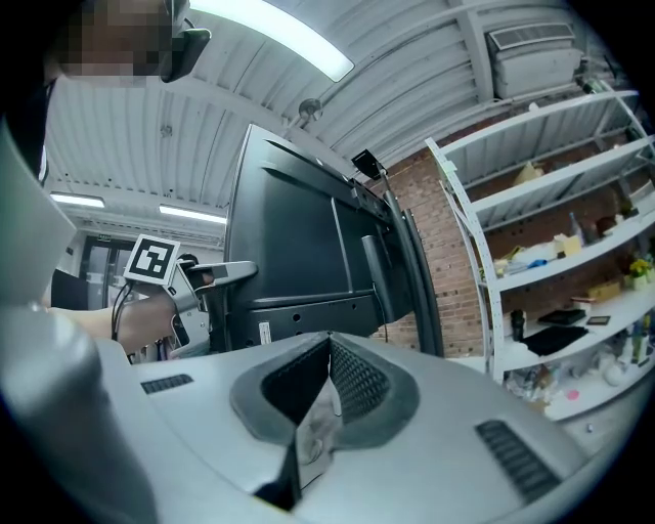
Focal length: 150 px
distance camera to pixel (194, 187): 184 cm
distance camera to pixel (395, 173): 160 cm
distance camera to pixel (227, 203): 238 cm
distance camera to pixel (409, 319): 138 cm
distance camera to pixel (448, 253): 119 cm
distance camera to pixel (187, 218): 252 cm
